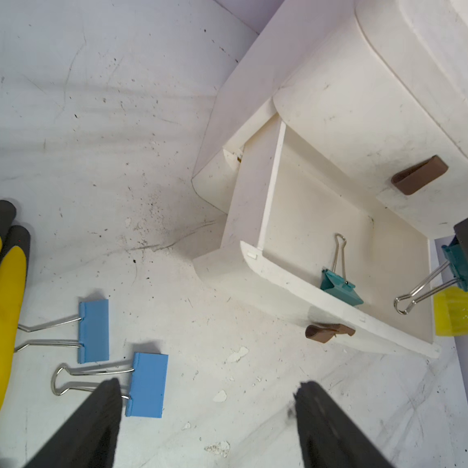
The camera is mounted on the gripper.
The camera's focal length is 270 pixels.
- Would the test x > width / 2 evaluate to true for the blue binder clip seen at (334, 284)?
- Yes.
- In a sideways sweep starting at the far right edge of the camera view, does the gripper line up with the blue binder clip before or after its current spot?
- Before.
